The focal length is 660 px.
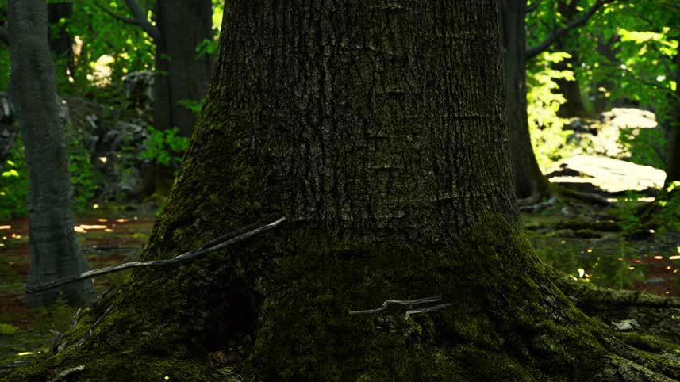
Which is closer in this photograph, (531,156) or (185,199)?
(185,199)

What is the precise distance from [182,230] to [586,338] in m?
2.01

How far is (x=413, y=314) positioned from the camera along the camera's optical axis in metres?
2.91

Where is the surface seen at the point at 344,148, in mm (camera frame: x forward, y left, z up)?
(3043, -25, 194)

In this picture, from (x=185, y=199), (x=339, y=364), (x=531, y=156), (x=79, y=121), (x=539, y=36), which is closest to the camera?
(x=339, y=364)

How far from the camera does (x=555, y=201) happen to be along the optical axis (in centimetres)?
1451

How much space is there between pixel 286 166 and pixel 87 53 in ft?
87.6

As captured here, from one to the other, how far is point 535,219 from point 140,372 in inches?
441

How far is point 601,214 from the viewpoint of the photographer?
13.2 meters

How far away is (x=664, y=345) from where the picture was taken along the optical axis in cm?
330

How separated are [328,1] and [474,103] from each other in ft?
2.78

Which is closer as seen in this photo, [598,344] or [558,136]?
[598,344]

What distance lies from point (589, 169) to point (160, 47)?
1079 centimetres

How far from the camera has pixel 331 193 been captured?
3046 millimetres

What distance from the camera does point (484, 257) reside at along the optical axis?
3.08 metres

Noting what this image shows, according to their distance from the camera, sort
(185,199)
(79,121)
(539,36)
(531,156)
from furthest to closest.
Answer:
1. (539,36)
2. (79,121)
3. (531,156)
4. (185,199)

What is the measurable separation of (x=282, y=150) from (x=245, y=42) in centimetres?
59

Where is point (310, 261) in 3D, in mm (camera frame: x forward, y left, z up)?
(3042, 130, -319)

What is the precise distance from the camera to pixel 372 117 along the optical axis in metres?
3.02

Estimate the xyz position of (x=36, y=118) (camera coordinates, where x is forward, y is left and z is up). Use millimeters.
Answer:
(6145, 2666, 644)

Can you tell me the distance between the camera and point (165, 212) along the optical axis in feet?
11.5

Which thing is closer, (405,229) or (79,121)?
(405,229)

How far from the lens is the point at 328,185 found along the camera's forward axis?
3.05 m
